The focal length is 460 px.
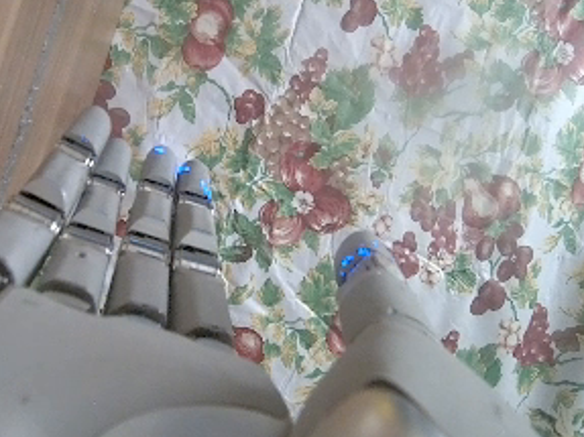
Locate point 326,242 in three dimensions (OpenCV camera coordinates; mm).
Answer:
(41, 30, 654)

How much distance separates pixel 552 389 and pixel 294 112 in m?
0.55

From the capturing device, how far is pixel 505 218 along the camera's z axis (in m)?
0.73

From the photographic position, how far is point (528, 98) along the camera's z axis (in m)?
0.72

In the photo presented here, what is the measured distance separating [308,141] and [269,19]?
0.520 feet

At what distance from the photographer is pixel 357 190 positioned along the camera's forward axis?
2.163 ft

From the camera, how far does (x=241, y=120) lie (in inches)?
23.82

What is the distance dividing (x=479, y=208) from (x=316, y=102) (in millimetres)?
275

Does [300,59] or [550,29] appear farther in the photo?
[550,29]

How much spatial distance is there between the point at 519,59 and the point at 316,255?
0.38 m

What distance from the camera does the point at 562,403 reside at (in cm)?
77.5

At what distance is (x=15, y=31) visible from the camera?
23.2 cm

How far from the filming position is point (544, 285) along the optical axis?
2.496 ft

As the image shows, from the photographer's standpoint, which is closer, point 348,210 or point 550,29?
point 348,210

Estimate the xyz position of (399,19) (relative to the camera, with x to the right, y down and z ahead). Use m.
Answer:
(0.139, -0.252, 0.655)

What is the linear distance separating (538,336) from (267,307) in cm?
41.6

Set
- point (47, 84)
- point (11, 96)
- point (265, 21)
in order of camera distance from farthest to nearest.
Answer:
point (265, 21) → point (47, 84) → point (11, 96)

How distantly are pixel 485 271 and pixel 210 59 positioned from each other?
480 mm

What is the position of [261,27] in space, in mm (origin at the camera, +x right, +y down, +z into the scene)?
(-45, -236, 603)

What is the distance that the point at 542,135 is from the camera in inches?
28.81

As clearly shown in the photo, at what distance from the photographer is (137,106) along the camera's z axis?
0.56 metres

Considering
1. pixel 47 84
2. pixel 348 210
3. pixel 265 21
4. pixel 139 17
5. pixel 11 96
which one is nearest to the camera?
pixel 11 96
